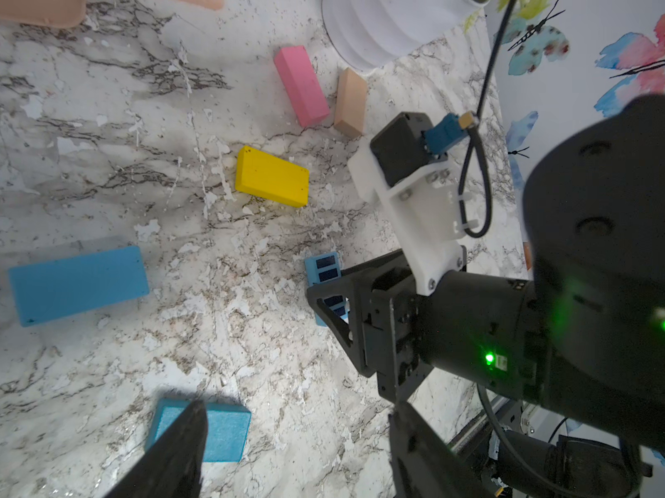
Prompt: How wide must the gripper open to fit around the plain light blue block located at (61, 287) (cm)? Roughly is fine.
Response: 3 centimetres

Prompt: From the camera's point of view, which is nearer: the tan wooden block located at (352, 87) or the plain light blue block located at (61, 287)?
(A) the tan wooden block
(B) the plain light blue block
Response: B

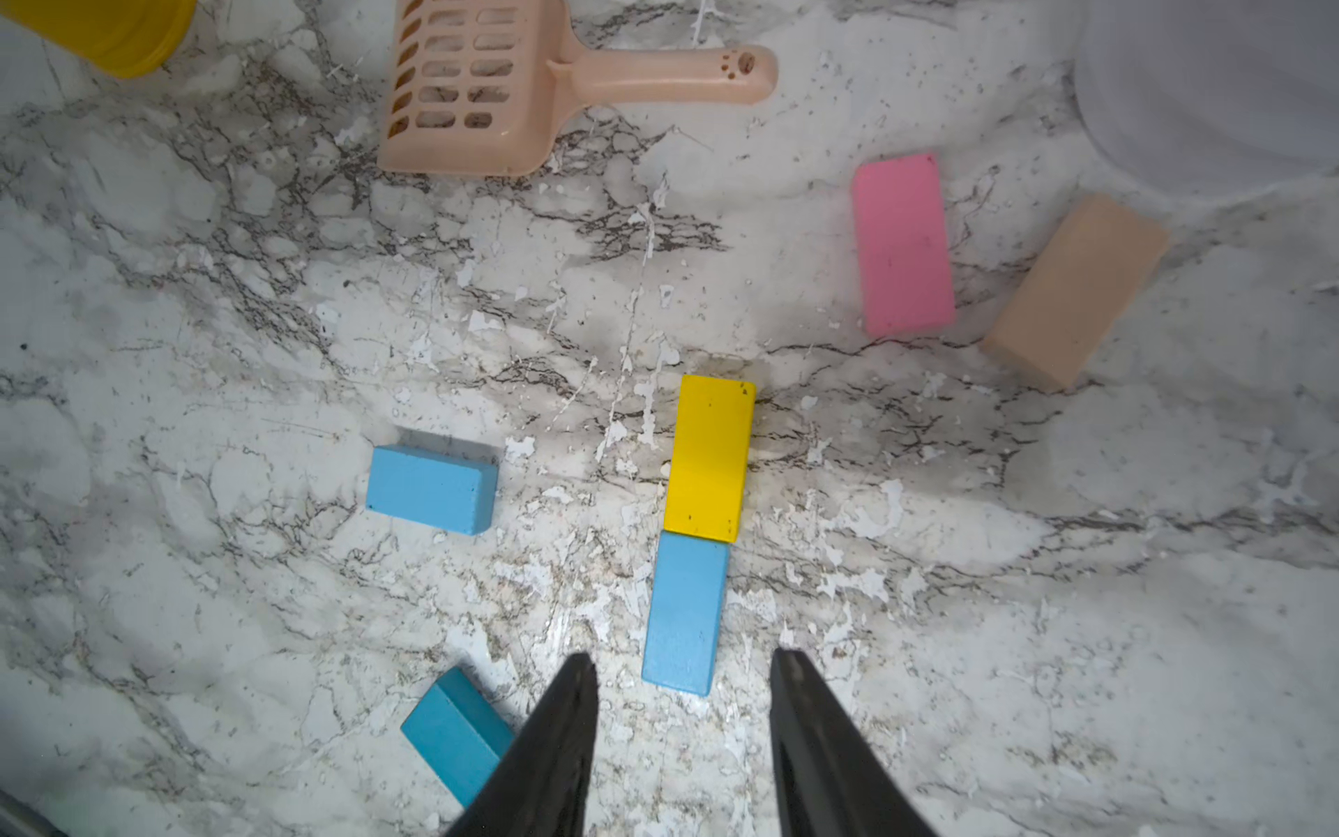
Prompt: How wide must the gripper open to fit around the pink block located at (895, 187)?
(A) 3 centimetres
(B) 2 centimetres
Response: A

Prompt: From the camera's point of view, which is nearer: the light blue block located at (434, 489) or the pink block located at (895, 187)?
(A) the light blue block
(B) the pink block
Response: B

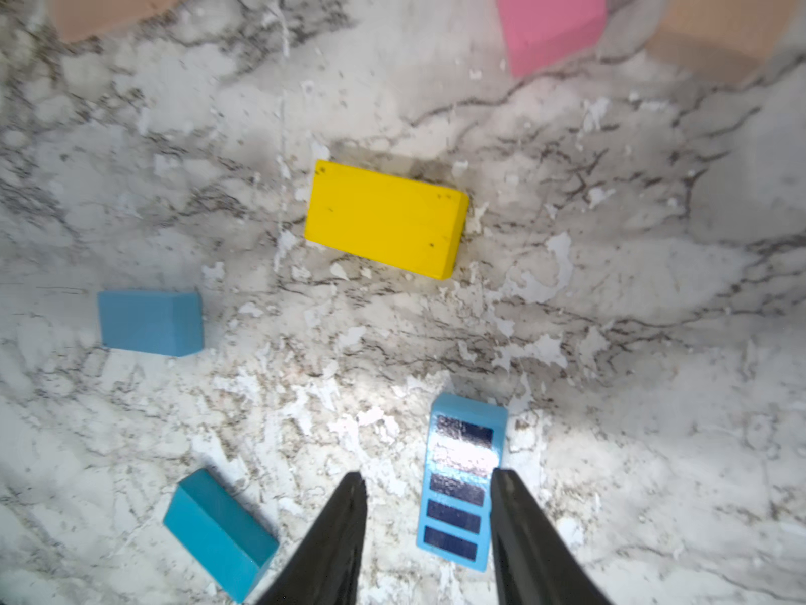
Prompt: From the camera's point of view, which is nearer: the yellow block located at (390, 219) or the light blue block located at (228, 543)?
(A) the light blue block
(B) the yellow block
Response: B

